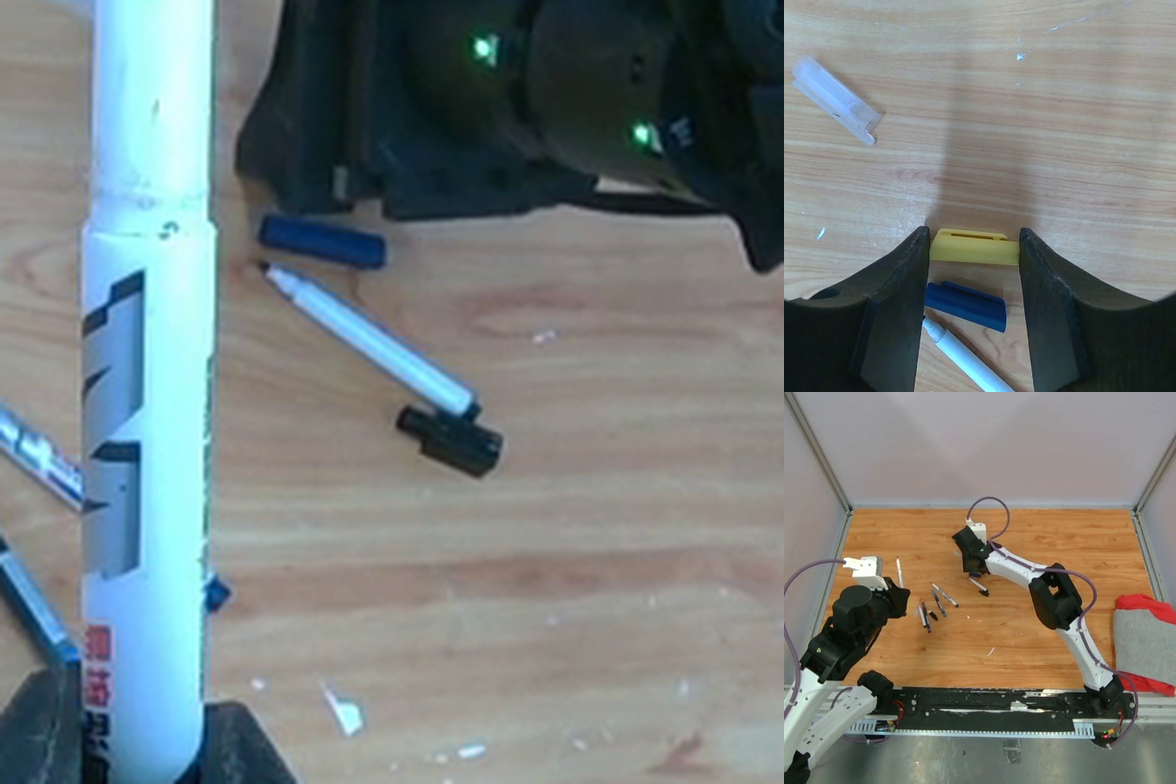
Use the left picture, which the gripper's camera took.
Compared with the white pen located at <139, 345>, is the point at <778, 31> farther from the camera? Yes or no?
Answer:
yes
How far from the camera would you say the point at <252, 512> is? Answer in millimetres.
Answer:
around 442 mm
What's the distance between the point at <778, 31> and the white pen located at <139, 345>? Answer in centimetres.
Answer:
around 21.9 cm
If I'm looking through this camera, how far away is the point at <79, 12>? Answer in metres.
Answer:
around 0.493 m
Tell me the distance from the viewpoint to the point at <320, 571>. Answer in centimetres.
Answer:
around 44.4 cm
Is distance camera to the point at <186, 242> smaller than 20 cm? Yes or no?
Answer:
yes
